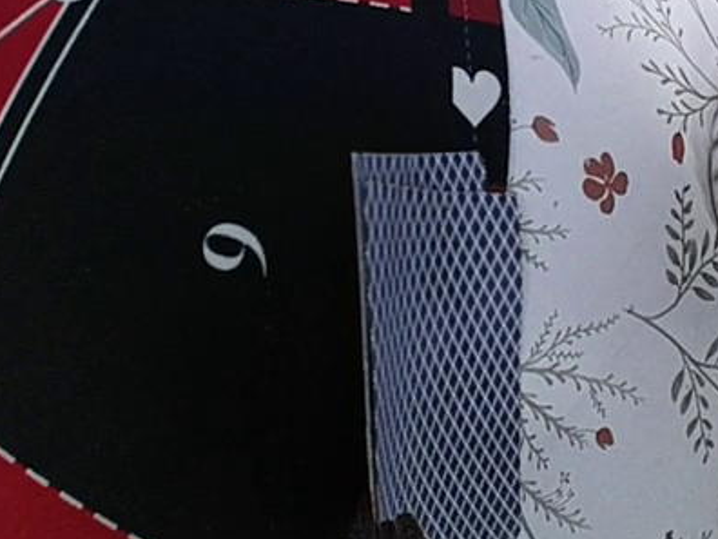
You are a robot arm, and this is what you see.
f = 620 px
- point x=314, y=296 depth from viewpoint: 12.3 centimeters
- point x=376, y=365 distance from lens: 12.0 centimeters
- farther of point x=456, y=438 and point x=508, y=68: point x=508, y=68
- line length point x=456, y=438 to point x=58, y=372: 7.7 centimeters
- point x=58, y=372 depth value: 10.4 centimeters
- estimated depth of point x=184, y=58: 11.5 centimeters
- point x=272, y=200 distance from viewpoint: 12.1 centimeters
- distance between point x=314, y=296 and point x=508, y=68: 7.4 centimeters
